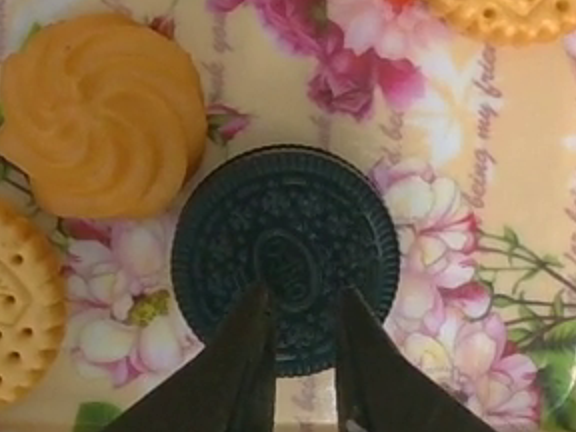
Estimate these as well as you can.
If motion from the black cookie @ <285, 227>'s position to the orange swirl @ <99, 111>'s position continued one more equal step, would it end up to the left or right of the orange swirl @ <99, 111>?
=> Left
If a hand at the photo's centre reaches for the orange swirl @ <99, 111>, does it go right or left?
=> Left
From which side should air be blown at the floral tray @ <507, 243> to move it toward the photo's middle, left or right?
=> Right
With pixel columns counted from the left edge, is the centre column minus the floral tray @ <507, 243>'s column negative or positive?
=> Negative
